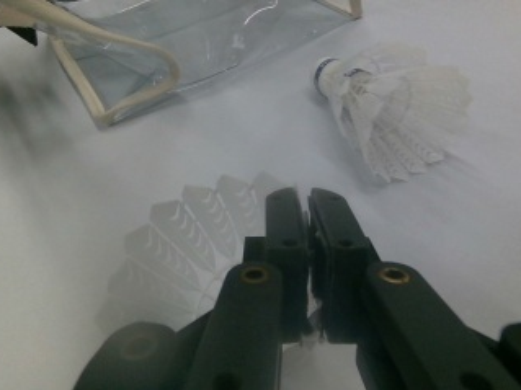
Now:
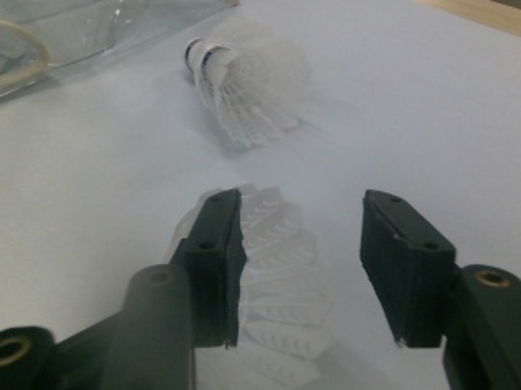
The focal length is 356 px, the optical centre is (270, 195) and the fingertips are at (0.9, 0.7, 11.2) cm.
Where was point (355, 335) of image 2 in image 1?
out of view
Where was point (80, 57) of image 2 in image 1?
[207, 75]
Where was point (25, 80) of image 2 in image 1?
[156, 98]
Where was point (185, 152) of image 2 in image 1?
[317, 182]
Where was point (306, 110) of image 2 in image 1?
[453, 142]
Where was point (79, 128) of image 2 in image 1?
[206, 148]
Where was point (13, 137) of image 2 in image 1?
[146, 155]
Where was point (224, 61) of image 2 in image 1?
[365, 86]
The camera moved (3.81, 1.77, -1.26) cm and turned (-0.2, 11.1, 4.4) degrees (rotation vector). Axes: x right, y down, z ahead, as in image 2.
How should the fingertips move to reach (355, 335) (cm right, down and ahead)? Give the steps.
Same point in image 1: out of view, so can't triangulate
Depth by eye ≈ 14.8 cm
Right of the camera = (x - centre x) * depth / focal length = (355 - 270) * 14.8 / 356 = 3.5 cm
Down from the camera = (y - centre y) * depth / focal length = (335 - 195) * 14.8 / 356 = 5.8 cm
Offset = (right, down, depth) - fingertips = (3.5, 5.8, 14.8) - (0.9, 0.7, 11.2) = (2.6, 5.1, 3.6) cm
Between the fingers? no
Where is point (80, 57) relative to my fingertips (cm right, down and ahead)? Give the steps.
Same point in image 1: (207, 75)
Lens distortion: small
Without the rotation = (207, 75) rotated by (0.2, -11.1, -4.4) degrees = (122, 75)
Shift in x = 122 - 80 = 42 px
Pixels from centre = 122 - 270 = -148 px
Depth = (focal length * move right - pixels from centre * move ahead) / shift = (356 * 3.81 - (-148) * (-1.26)) / 42 = (1356.36 - 186.48) / 42 = 1169.88 / 42 = 27.9 cm
Right of the camera = (x - centre x) * depth / focal length = (80 - 270) * 27.9 / 356 = -14.9 cm
Down from the camera = (y - centre y) * depth / focal length = (57 - 195) * 27.9 / 356 = -10.8 cm
Offset = (right, down, depth) - fingertips = (-14.9, -10.8, 27.9) - (0.9, 0.7, 11.2) = (-15.8, -11.5, 16.7) cm
Between the fingers? no
